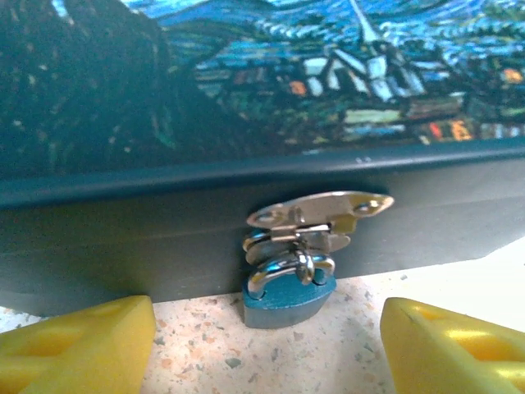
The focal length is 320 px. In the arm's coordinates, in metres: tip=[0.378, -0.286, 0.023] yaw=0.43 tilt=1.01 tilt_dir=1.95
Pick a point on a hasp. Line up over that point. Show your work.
Hasp: pixel (319, 209)
Going straight down, the gripper lands at: (266, 313)
Error right in the image ≈ 0.005 m
Error up in the image ≈ 0.008 m
Image right, in the arm's axes = (cos(yaw), sin(yaw)) = (cos(0.43), sin(0.43)) = (0.909, 0.417)
Image up, in the arm's axes = (-sin(yaw), cos(yaw)) = (-0.417, 0.909)
Move = error right × image right + error up × image up = 0.005 × (0.909, 0.417) + 0.008 × (-0.417, 0.909) = (0.001, 0.009) m
Goal = tip + move = (0.378, -0.286) + (0.001, 0.009) = (0.379, -0.277) m
Distance to move = √(0.001² + 0.009²) = 0.009 m
Lined up already (within 0.02 m)? 0.009 < 0.02, so yes
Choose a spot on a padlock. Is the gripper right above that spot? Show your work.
Padlock: pixel (287, 297)
Going straight down, the gripper lands at: (266, 313)
Error right in the image ≈ 0.004 m
Error up in the image ≈ 0.001 m
Image right, in the arm's axes = (cos(yaw), sin(yaw)) = (cos(0.43), sin(0.43)) = (0.909, 0.417)
Image up, in the arm's axes = (-sin(yaw), cos(yaw)) = (-0.417, 0.909)
Move = error right × image right + error up × image up = 0.004 × (0.909, 0.417) + 0.001 × (-0.417, 0.909) = (0.003, 0.003) m
Goal = tip + move = (0.378, -0.286) + (0.003, 0.003) = (0.381, -0.283) m
Distance to move = √(0.003² + 0.003²) = 0.004 m
Lined up (within 0.02 m)? 0.004 < 0.02, so yes
